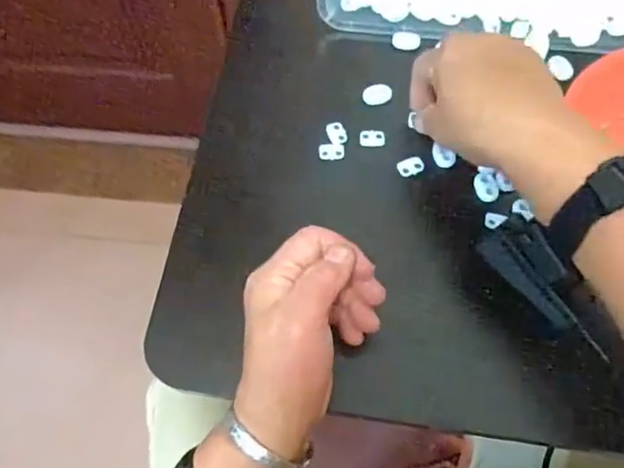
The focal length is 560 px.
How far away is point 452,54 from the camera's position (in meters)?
0.35

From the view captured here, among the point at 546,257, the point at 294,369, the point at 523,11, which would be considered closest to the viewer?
the point at 294,369

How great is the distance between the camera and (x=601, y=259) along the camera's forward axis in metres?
0.28

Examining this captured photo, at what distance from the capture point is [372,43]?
1.513 ft

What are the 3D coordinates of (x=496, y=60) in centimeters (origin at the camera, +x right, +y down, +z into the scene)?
(11.3, -10.6, 34.2)

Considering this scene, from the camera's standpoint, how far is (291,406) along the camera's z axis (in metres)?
0.28

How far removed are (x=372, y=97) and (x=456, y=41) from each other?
98 mm

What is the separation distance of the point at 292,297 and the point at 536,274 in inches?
5.53

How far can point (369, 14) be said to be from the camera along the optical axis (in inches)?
18.37

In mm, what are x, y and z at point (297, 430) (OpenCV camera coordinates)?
(-7, 102, 289)

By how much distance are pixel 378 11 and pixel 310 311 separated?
0.29 m

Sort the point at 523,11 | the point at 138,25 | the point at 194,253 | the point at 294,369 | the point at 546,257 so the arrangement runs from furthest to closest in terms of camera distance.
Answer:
the point at 138,25
the point at 523,11
the point at 194,253
the point at 546,257
the point at 294,369

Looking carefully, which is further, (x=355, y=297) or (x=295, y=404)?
(x=355, y=297)

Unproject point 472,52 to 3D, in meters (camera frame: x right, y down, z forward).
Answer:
(0.100, -0.113, 0.347)

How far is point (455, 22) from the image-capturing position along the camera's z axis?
0.46 m

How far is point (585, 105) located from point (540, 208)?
15.3 centimetres

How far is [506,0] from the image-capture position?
18.31 inches

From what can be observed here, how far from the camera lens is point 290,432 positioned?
28.5 centimetres

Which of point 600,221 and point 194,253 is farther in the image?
point 194,253

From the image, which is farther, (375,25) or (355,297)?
(375,25)

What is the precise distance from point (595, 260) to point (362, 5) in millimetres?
292

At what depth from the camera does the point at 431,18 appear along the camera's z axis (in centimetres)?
46.4

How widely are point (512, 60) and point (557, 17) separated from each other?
0.506 ft
